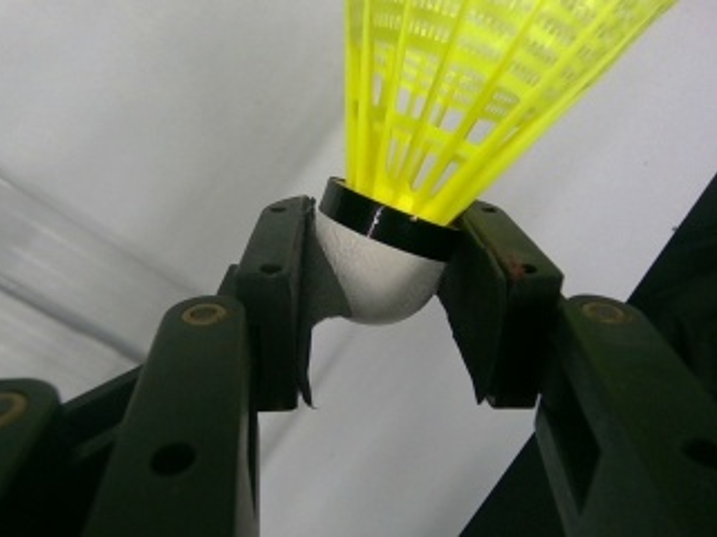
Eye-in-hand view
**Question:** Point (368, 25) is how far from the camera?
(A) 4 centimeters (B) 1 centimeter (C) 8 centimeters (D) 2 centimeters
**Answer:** (C) 8 centimeters

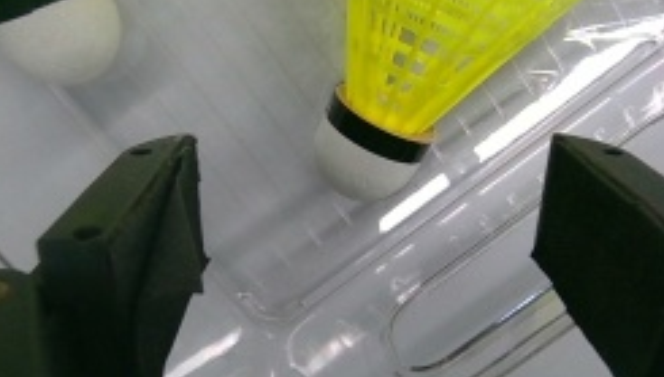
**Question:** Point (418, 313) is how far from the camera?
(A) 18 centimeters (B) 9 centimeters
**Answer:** (A) 18 centimeters

